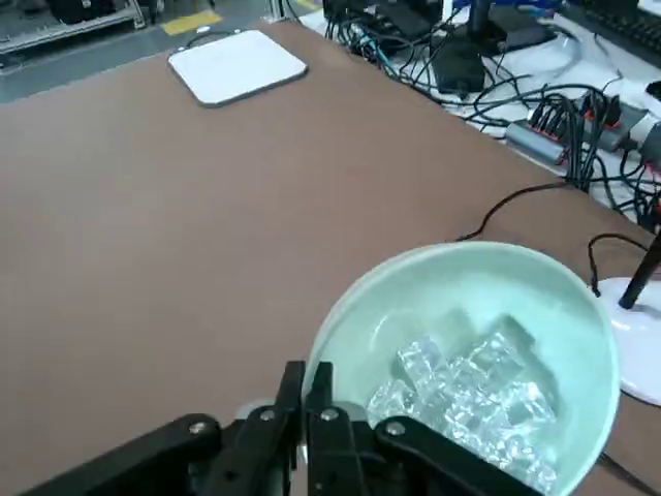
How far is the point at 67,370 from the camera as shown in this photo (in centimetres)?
43.2

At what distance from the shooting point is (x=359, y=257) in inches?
19.56

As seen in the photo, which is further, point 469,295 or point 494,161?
point 494,161

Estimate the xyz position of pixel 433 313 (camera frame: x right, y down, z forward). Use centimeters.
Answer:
(4.5, 2.7, 17.9)

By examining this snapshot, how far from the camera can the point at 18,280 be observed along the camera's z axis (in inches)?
20.77

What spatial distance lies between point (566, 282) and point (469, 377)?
0.06 metres

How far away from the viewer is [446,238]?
0.51m

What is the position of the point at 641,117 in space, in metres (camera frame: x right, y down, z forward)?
(0.461, -0.203, 0.591)

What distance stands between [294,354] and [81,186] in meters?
0.49

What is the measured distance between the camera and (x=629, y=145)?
0.58m

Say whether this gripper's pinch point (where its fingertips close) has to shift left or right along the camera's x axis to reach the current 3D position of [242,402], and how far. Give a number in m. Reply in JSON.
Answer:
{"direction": "left", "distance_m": 0.080}

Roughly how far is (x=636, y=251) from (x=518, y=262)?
416 millimetres

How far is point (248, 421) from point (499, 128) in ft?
2.18

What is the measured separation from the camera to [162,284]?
49.8 cm

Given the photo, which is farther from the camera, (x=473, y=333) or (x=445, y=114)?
(x=445, y=114)

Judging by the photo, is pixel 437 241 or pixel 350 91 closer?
pixel 437 241

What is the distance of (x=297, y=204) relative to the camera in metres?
0.57

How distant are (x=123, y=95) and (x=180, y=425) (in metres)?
0.94

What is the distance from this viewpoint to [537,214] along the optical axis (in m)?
0.52

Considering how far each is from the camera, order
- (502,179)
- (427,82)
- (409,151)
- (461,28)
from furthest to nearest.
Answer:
(461,28) → (427,82) → (409,151) → (502,179)

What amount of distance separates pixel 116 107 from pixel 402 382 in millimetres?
874

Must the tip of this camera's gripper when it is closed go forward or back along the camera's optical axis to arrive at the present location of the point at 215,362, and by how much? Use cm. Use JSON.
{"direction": "forward", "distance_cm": 26.6}

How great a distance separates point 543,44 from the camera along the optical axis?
802 millimetres

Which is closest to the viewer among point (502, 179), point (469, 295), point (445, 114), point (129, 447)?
point (129, 447)

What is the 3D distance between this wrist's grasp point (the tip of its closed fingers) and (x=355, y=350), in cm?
2.7

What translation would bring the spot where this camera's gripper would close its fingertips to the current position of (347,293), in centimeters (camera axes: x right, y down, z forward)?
(1.4, -3.5, 0.2)

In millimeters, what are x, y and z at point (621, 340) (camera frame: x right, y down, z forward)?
(280, 84, 384)
